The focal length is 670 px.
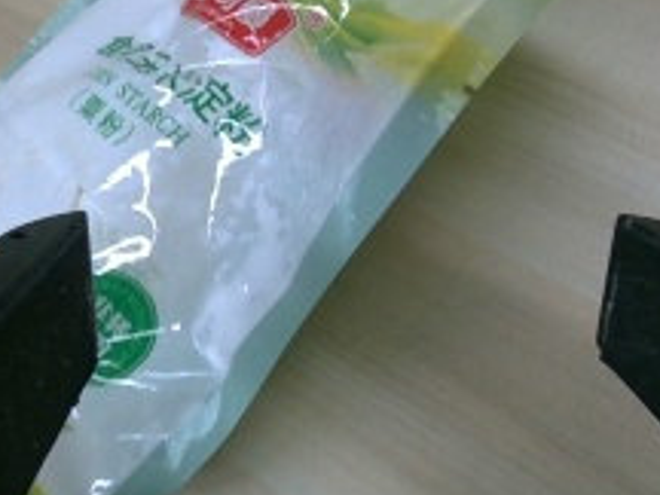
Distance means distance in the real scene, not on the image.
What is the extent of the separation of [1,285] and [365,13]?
10.3 cm

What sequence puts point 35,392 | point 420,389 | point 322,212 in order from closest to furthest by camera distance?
point 35,392 → point 322,212 → point 420,389

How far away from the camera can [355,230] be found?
13.7cm

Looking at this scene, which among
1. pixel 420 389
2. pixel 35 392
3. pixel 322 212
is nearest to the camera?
pixel 35 392

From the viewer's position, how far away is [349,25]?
14.8 cm

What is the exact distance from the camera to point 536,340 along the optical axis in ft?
0.538

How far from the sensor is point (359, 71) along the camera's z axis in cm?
14.3

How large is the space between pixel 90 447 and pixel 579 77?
0.149 metres

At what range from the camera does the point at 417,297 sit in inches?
6.81

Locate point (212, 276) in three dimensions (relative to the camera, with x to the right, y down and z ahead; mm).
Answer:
(-26, 6, 146)

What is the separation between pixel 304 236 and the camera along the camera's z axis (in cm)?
14.0

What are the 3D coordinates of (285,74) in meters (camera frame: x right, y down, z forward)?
(-0.010, -0.040, 0.152)

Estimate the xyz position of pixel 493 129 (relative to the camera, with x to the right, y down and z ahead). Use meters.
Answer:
(0.043, -0.031, 0.178)

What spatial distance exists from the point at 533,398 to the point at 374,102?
3.13 inches

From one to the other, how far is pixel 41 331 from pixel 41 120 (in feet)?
0.333

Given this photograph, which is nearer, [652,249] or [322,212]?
[652,249]

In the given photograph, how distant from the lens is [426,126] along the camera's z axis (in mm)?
134

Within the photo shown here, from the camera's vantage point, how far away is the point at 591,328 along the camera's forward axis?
0.162m

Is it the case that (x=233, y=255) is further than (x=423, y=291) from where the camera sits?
No

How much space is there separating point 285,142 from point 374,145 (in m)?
0.022

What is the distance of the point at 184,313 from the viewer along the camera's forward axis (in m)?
0.145

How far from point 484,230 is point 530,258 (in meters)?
0.013

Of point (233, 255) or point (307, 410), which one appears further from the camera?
point (307, 410)
